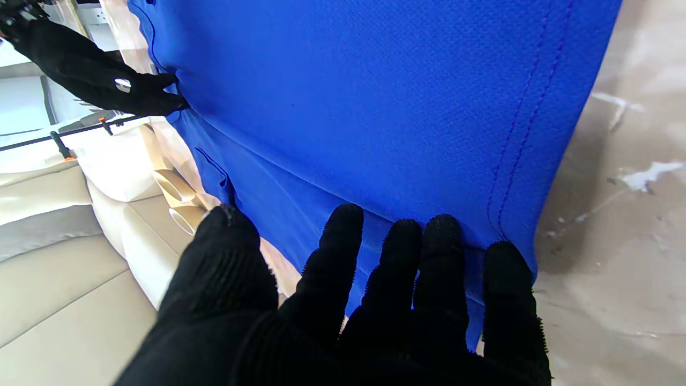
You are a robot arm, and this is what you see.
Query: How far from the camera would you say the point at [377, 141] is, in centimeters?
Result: approximately 16.0 cm
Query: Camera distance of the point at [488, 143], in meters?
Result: approximately 0.116 m
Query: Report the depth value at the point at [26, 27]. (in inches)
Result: approximately 12.6 in
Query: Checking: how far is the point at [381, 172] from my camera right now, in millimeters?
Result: approximately 168 mm
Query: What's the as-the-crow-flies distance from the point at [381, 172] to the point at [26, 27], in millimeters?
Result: approximately 444 mm
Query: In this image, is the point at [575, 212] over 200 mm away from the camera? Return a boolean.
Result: false
